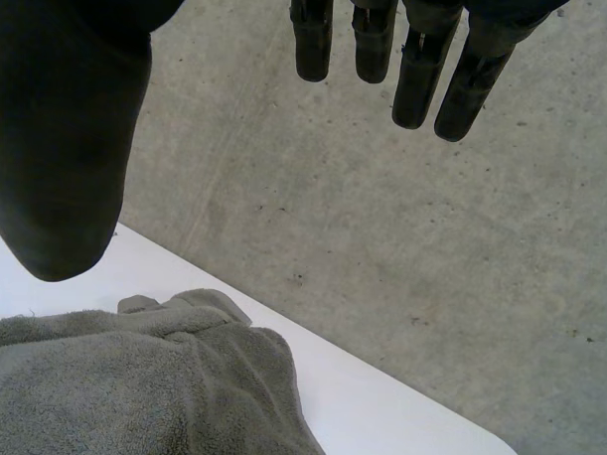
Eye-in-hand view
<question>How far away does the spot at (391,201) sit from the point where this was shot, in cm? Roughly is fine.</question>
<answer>62cm.</answer>
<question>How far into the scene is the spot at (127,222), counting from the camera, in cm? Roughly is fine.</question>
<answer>72cm.</answer>
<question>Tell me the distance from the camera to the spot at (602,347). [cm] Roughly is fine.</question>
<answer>59cm.</answer>
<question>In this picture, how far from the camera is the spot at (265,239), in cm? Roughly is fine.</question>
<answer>67cm.</answer>
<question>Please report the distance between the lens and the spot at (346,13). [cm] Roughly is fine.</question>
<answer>59cm.</answer>
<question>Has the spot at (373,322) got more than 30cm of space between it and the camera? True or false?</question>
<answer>True.</answer>
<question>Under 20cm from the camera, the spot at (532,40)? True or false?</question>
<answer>False.</answer>
